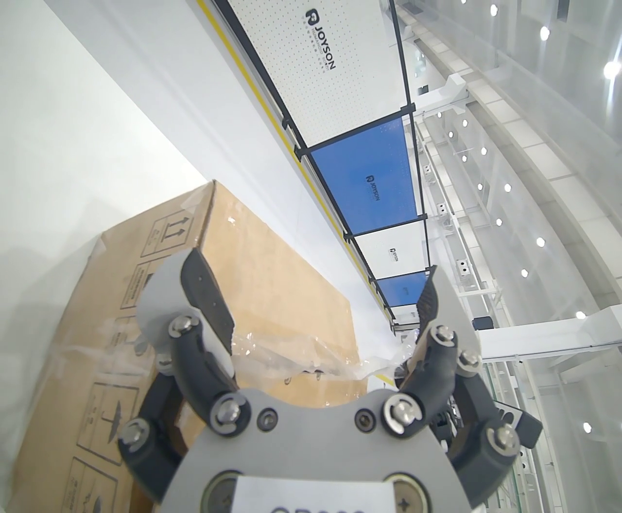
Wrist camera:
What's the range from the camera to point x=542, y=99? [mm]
approx. 4080mm
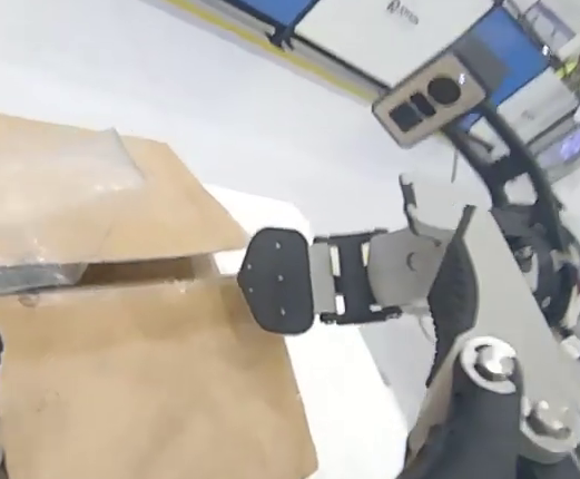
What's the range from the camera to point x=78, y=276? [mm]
approx. 250mm
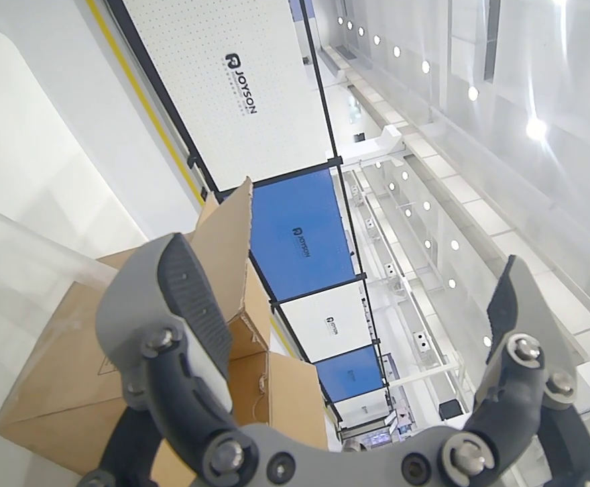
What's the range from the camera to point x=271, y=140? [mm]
approx. 2531mm
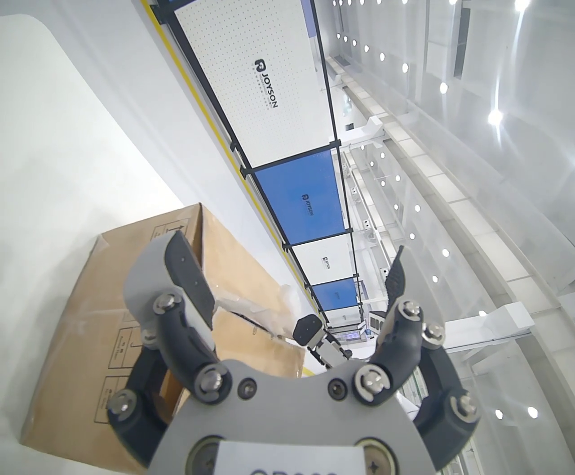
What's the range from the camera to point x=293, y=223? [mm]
approx. 3217mm
